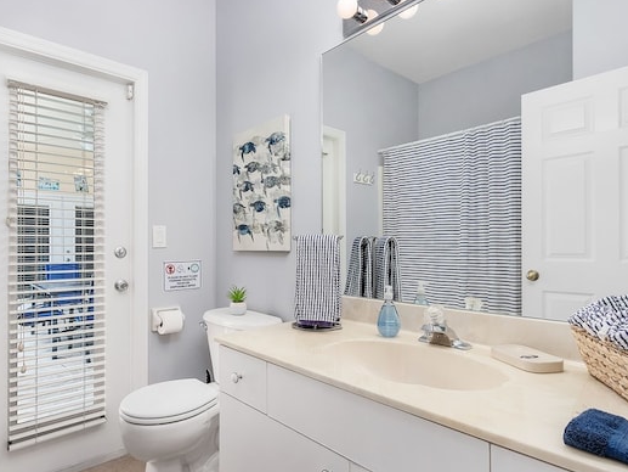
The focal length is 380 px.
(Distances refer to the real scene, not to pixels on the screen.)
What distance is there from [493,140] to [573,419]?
2.70 ft

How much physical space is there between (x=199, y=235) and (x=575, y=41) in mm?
1871

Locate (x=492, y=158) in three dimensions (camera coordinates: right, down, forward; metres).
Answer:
(0.55, -0.24, 1.21)

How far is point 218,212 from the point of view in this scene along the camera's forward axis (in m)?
2.28

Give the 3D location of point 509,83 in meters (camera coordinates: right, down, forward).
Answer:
(0.58, -0.46, 1.19)

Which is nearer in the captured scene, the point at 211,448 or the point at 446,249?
the point at 446,249

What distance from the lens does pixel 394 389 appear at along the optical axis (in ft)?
2.76

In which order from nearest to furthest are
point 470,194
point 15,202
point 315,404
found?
point 315,404 < point 470,194 < point 15,202

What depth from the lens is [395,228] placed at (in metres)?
1.47

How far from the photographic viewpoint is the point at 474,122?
1266 millimetres

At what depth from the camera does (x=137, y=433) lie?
1.39 m

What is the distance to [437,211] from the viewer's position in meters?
1.34

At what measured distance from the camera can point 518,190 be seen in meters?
1.14

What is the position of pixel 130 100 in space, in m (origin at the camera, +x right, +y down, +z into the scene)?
(-0.98, -0.72, 2.01)

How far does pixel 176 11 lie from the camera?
7.15ft

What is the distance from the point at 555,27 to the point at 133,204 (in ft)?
6.20

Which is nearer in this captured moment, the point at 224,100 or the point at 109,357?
the point at 109,357

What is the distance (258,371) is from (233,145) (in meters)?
1.39

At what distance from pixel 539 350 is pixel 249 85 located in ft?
5.92

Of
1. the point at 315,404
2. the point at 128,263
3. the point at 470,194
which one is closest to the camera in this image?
the point at 315,404

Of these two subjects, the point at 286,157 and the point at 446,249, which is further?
the point at 286,157

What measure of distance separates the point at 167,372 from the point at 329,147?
1.50 meters

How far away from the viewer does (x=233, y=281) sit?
2.16 m
